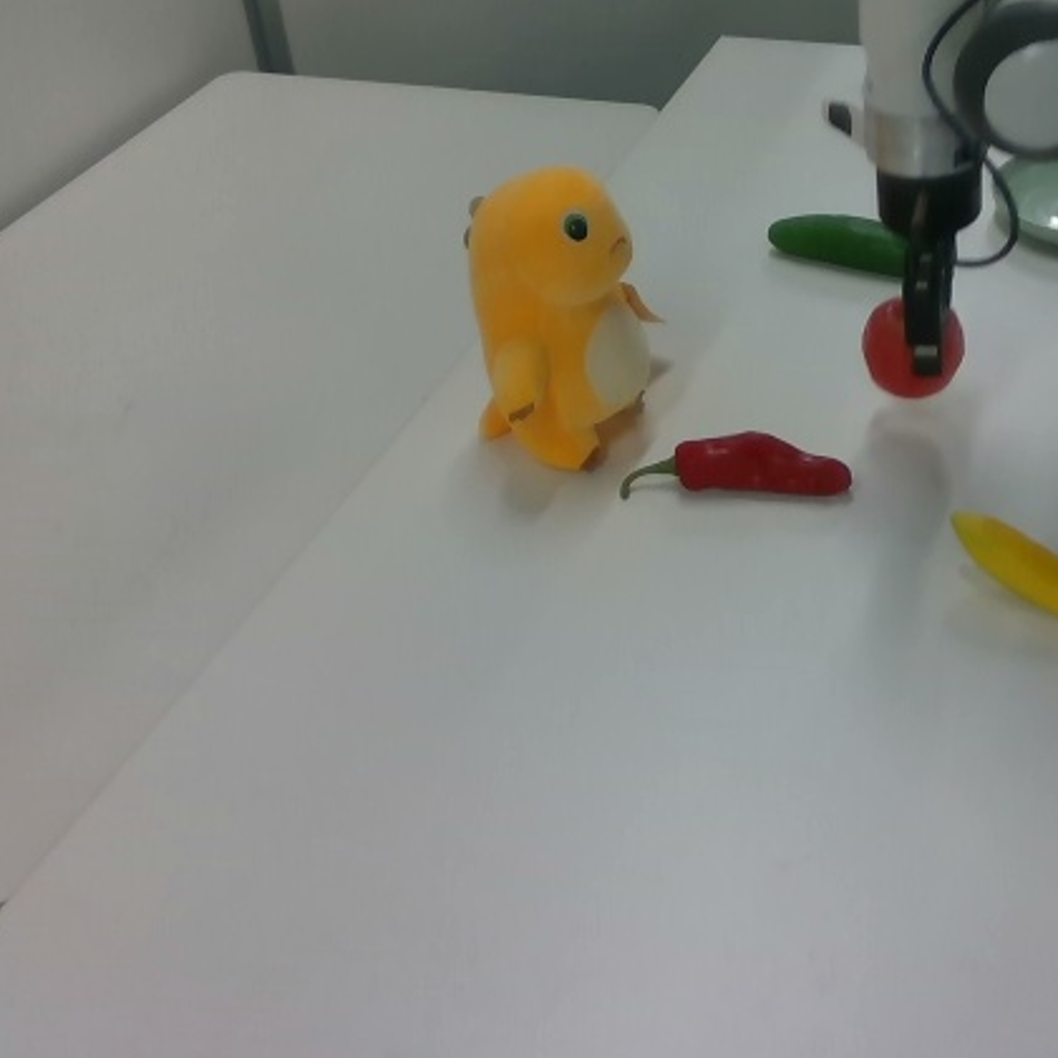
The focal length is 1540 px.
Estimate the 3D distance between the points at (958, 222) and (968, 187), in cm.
2.7
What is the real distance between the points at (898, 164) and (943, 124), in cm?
4.4
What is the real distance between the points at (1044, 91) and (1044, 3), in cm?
5.3
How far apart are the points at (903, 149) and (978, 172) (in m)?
0.067
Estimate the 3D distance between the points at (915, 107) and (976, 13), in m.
0.071
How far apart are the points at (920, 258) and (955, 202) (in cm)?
5.0
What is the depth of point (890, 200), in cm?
109.9
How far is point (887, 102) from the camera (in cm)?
103.9
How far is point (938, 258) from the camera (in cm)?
110.7
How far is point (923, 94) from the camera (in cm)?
102.5
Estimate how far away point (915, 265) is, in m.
1.113
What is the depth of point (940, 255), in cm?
110.8
